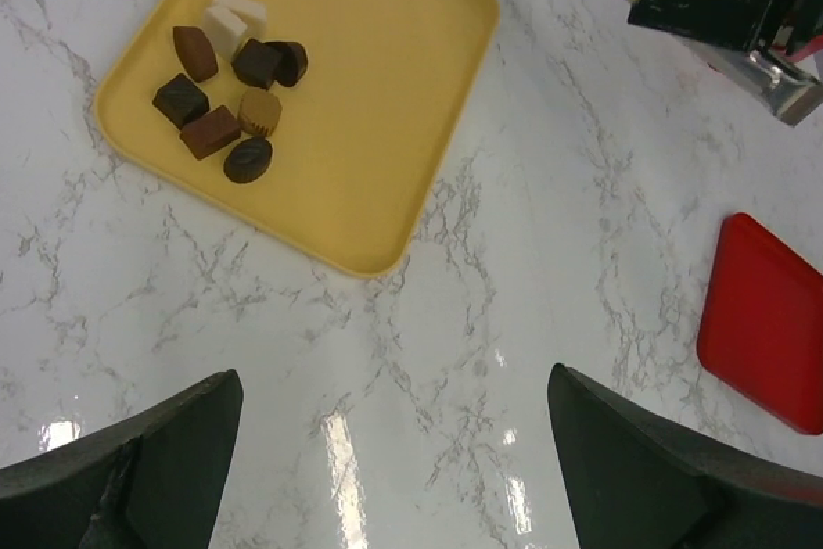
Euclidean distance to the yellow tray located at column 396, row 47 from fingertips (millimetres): 370
